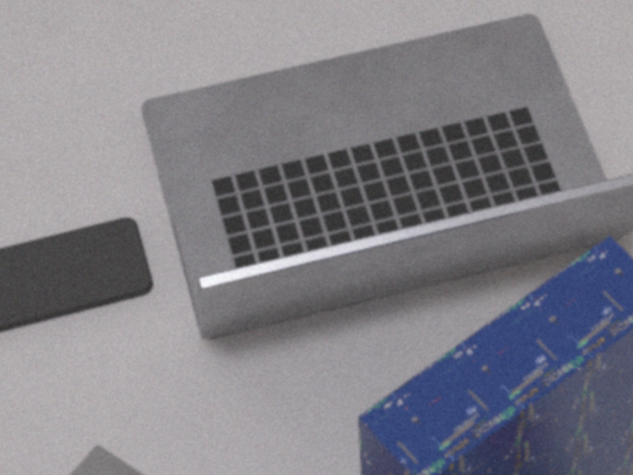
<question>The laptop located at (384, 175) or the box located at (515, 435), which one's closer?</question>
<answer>the box</answer>
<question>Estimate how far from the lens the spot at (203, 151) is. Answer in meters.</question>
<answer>about 1.57 m</answer>
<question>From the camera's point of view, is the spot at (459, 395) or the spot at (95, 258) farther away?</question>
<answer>the spot at (95, 258)</answer>
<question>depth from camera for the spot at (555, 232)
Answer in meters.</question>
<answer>about 1.42 m</answer>
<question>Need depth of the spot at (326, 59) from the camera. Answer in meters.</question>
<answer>about 1.62 m</answer>
